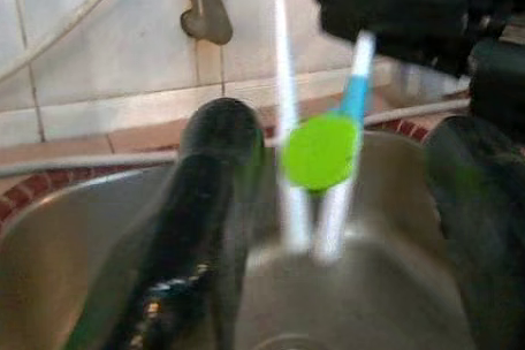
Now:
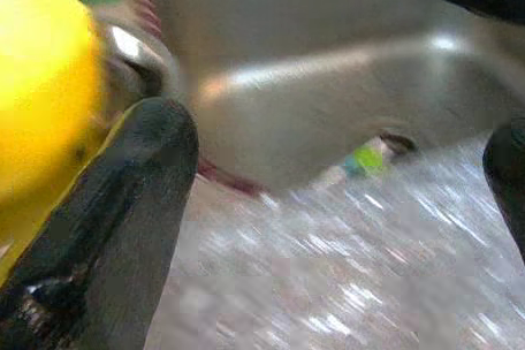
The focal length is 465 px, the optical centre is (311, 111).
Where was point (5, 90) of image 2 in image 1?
out of view
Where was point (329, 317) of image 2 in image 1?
out of view
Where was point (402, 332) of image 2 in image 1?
out of view
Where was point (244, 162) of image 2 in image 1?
out of view
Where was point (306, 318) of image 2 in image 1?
out of view
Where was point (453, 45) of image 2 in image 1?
[353, 234]
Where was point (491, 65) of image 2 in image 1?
[392, 252]
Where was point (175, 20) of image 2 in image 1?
[35, 260]
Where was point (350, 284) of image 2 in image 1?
out of view
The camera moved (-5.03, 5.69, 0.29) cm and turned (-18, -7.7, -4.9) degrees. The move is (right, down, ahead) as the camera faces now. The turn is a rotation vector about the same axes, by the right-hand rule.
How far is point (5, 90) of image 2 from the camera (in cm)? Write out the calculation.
Same point in image 1: out of view, so can't triangulate
Depth ≈ 13.9 cm
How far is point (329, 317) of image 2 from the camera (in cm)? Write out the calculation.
Same point in image 1: out of view, so can't triangulate
Depth ≈ 12.8 cm
